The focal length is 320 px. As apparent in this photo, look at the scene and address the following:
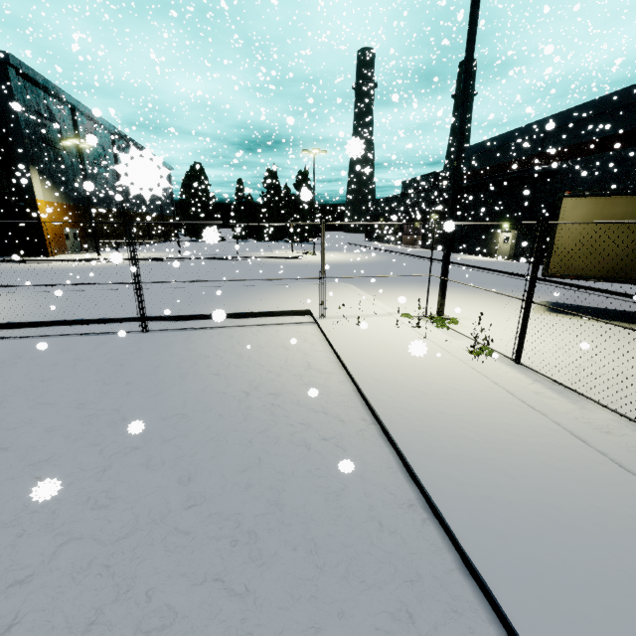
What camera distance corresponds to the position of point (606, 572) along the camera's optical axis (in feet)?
8.73

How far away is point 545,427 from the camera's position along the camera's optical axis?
4582mm

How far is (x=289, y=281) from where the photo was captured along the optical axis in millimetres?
18219

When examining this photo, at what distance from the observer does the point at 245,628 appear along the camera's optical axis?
2396 millimetres

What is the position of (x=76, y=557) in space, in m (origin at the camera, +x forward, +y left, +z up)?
(2.91, 2.21, -2.19)

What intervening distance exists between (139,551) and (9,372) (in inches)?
240

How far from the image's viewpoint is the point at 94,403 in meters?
5.43

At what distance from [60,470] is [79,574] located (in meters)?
1.68

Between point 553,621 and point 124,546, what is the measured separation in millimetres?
3619

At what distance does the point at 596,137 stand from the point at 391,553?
2927 cm

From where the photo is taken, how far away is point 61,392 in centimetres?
582

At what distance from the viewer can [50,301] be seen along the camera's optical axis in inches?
477

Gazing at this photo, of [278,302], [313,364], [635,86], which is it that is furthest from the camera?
[635,86]

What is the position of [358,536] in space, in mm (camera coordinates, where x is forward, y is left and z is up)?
(3125, -396, -2144)

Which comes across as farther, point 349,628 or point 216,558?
point 216,558

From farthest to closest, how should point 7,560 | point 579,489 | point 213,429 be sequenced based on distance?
point 213,429
point 579,489
point 7,560

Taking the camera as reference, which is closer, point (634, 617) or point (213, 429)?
point (634, 617)

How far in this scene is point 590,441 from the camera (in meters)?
4.22

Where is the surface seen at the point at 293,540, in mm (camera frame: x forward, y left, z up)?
(3080, 236, -2151)

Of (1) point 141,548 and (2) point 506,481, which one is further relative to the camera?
(2) point 506,481

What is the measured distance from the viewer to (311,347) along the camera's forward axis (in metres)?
8.01

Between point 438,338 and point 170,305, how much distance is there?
9.17m

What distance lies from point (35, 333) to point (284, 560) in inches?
394
